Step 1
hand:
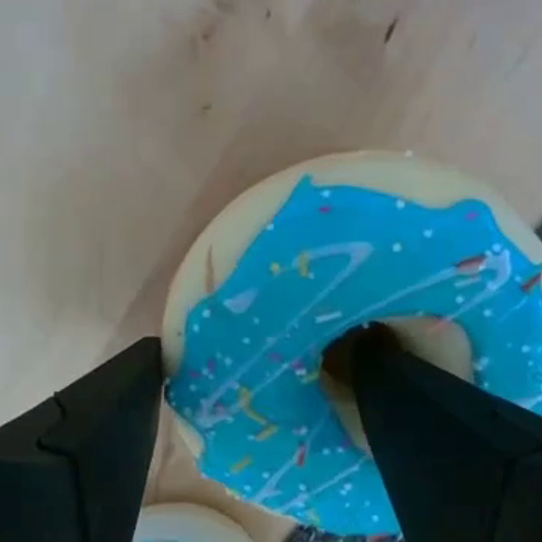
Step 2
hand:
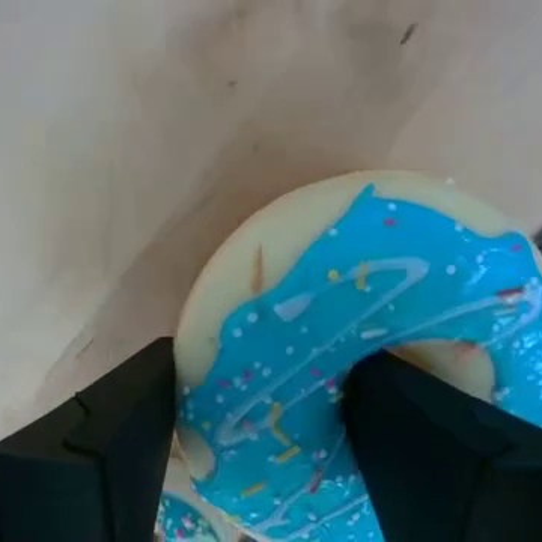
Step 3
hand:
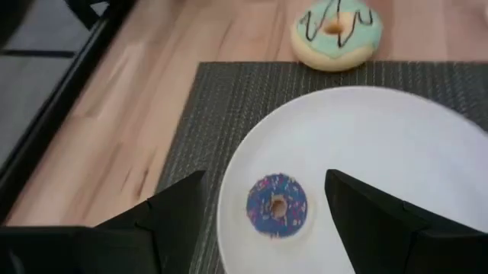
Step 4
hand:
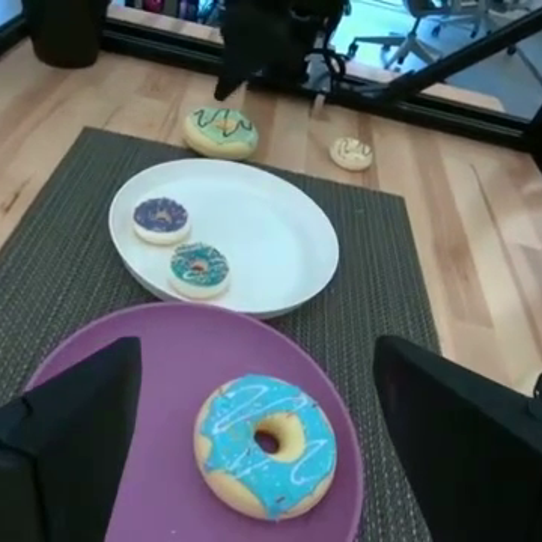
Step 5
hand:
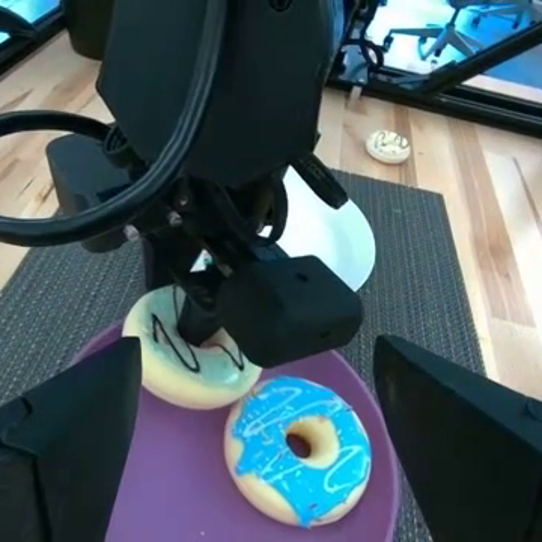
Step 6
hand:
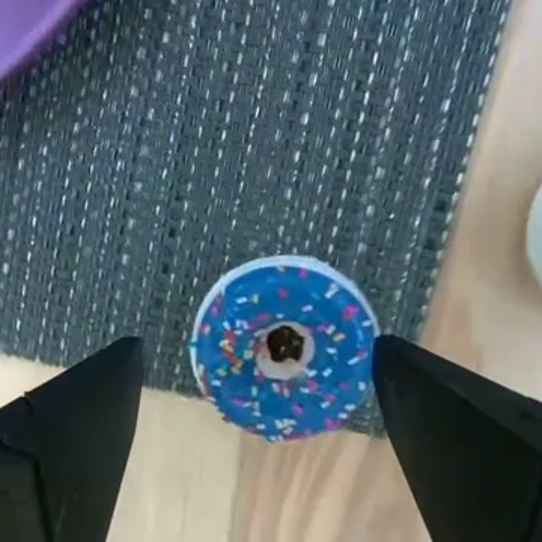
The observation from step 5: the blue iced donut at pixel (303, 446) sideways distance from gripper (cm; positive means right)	4
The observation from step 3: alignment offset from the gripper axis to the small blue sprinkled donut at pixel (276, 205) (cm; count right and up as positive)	1, -5
